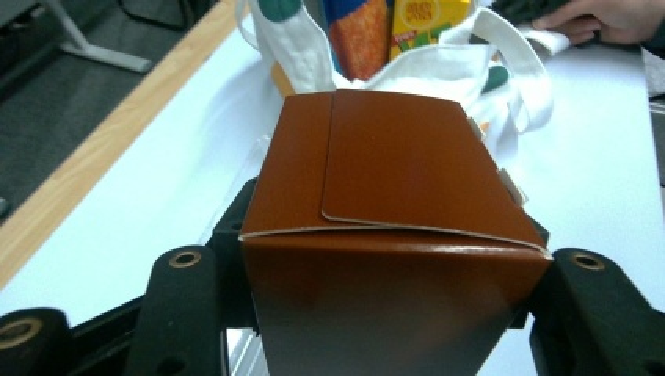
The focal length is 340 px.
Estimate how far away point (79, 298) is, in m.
0.276
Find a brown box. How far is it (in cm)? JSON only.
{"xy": [397, 257], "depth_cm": 6.5}
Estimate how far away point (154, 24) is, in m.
1.636
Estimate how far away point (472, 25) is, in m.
0.281
